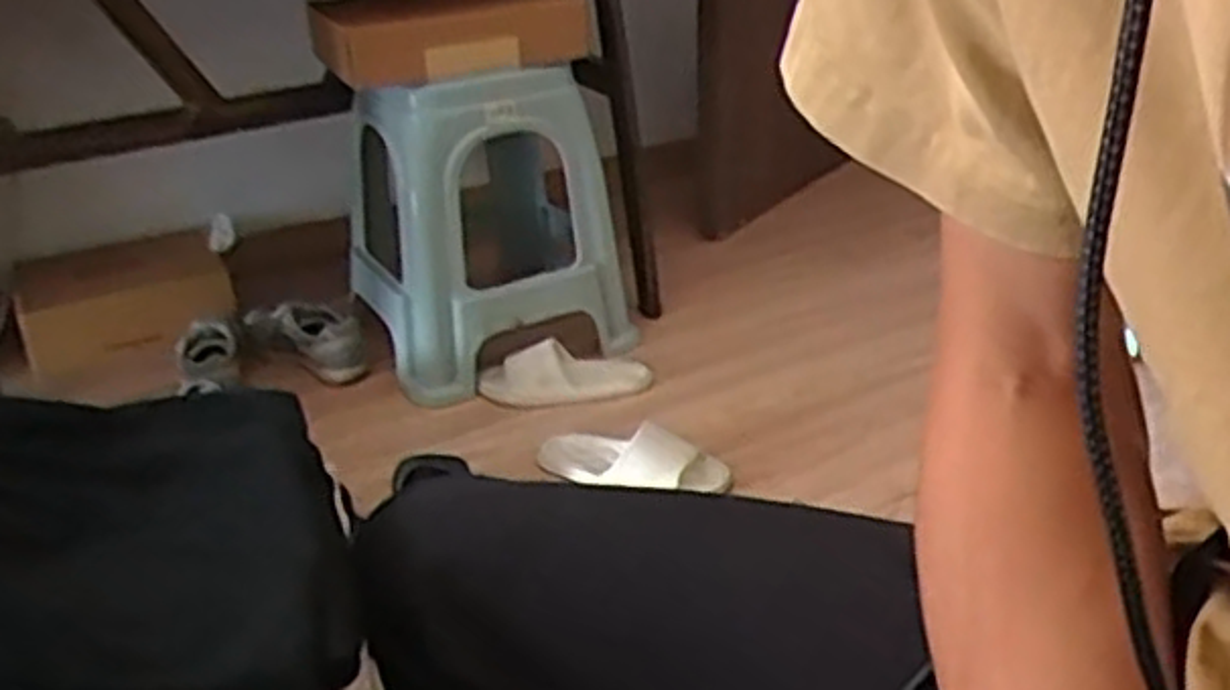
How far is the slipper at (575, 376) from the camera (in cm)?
174.6
